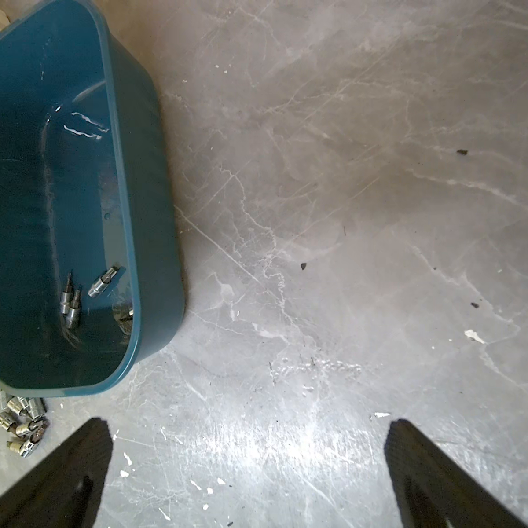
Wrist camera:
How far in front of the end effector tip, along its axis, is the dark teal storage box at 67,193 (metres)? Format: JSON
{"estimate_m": 0.22}

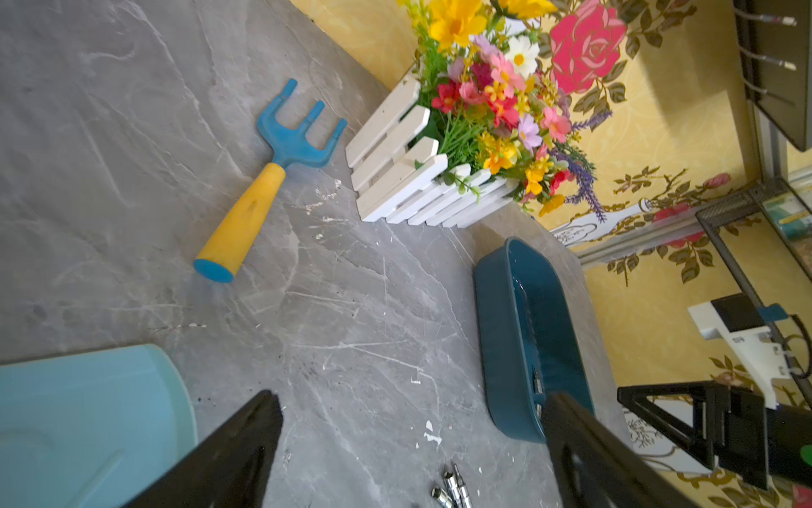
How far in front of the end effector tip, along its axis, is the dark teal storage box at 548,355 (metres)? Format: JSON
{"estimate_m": 0.26}

